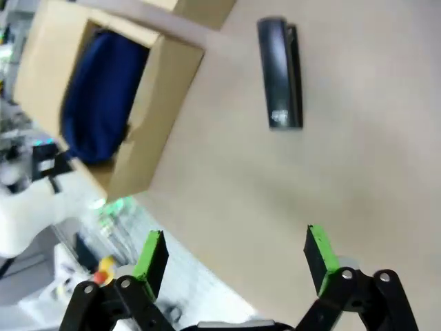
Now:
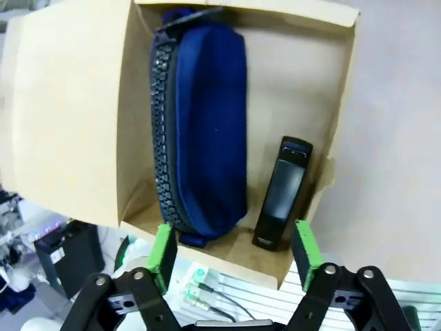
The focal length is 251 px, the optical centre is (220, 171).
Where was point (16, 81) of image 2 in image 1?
[37, 33]
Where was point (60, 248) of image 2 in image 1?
[52, 160]
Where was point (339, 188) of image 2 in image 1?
[172, 167]
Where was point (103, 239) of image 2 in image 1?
hidden
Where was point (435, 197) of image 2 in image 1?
[241, 212]
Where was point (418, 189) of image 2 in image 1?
[226, 196]
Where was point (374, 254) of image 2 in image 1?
[189, 232]
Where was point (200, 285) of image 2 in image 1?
[109, 215]
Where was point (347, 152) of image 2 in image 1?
[181, 144]
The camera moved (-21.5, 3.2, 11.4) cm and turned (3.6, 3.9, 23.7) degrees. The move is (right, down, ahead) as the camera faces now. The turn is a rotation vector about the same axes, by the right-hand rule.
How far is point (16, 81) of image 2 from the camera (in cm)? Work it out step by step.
Same point in image 1: (37, 33)
Lens distortion: too large to triangulate
Estimated depth ≈ 22.3 cm
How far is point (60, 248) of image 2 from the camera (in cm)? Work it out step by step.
Same point in image 1: (52, 160)
Lens distortion: too large to triangulate
Estimated depth ≈ 149.6 cm
